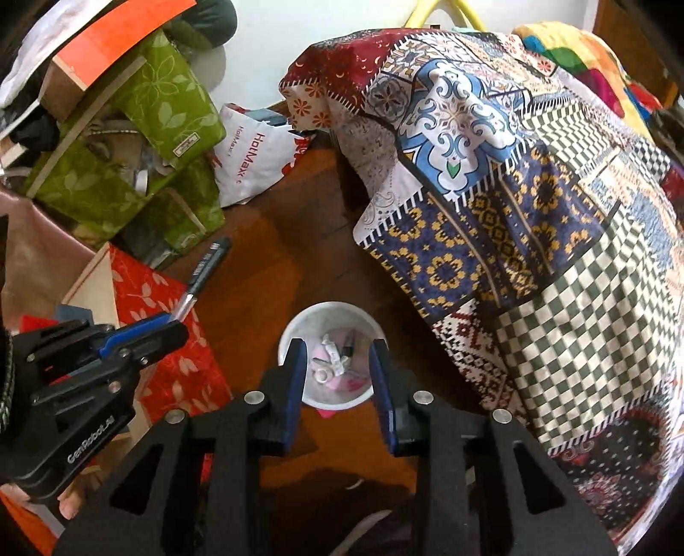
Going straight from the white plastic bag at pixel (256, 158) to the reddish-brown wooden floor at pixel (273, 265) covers 32.8 cm.
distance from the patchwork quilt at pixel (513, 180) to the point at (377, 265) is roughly 48.5 cm
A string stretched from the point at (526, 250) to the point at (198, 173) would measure 76.2 cm.
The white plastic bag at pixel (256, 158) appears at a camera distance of 69.4 cm.
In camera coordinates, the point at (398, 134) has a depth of 24.4 cm.
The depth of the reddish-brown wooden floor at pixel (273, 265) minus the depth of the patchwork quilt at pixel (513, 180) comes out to 52.4 cm.
